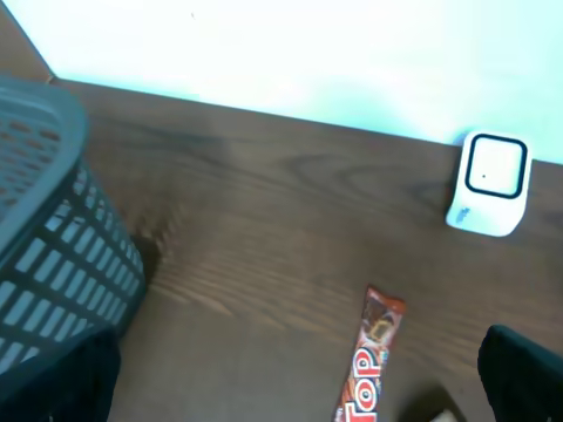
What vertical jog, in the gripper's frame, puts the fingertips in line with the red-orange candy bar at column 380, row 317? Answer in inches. down by 9.9 in
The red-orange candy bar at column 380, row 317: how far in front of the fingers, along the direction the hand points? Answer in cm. 29.3 cm
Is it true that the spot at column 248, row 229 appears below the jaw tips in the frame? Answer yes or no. no
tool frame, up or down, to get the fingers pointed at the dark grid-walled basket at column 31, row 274 down
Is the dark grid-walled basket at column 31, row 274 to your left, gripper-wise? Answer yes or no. yes
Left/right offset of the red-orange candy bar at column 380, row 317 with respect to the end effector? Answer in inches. right by 4.1 in
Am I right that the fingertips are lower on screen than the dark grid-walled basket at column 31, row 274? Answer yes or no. yes
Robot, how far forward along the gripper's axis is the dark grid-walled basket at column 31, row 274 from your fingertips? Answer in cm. 16.9 cm
